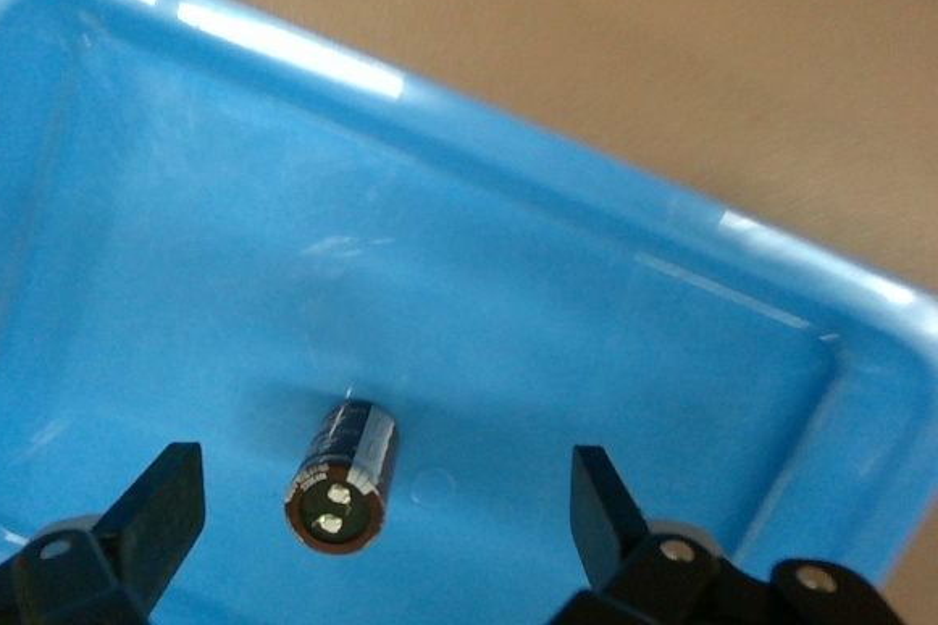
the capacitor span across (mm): 28
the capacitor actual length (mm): 52
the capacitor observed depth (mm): 185
